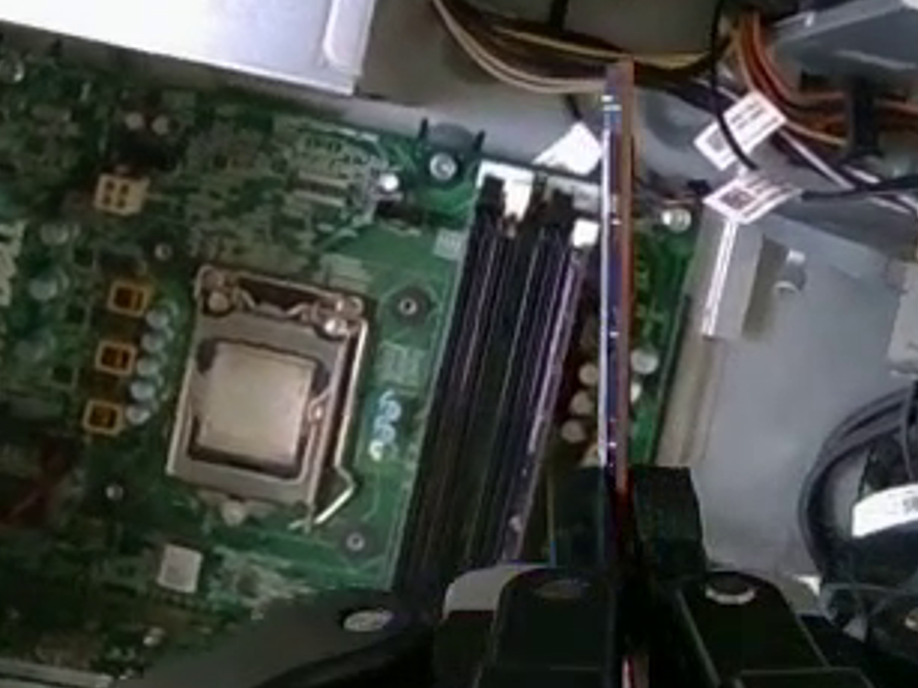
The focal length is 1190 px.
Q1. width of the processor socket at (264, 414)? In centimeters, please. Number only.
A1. 5.1

